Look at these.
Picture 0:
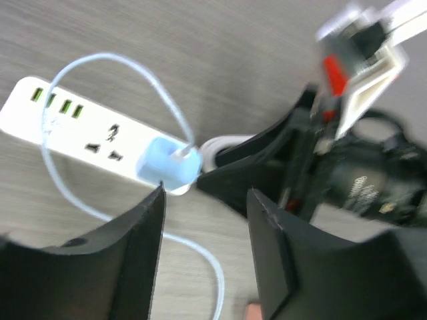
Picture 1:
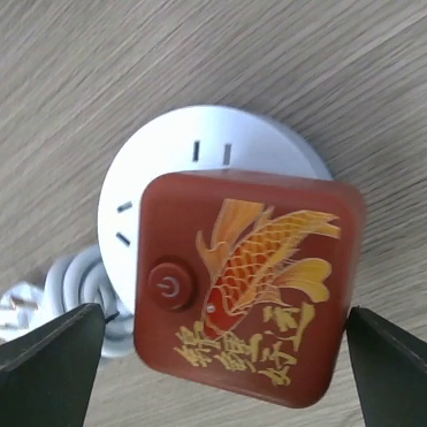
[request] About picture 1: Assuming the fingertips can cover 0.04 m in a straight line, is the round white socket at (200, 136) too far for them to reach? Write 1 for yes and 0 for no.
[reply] 1
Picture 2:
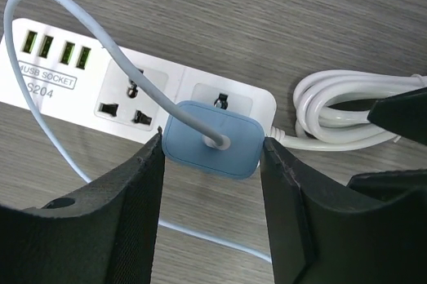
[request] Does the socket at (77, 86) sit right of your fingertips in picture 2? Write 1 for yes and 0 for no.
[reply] 0
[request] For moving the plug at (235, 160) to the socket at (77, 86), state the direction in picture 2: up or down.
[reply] up
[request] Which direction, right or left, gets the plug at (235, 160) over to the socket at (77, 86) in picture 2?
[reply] left
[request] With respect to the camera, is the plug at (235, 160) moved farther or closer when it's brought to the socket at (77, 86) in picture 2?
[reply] farther
